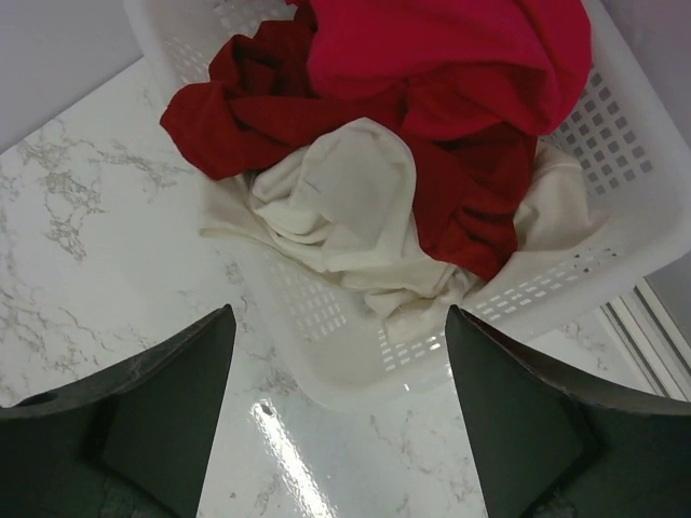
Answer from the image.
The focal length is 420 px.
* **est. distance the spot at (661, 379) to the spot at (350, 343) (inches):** 10.0
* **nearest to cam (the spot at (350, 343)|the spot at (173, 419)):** spot at (173, 419)
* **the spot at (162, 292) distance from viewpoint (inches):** 15.1
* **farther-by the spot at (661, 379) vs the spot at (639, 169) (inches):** 2.7
